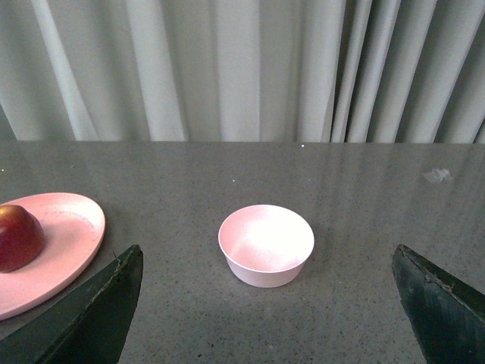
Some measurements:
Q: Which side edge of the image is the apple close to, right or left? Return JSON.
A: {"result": "left"}
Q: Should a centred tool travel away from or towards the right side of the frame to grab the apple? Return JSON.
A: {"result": "away from"}
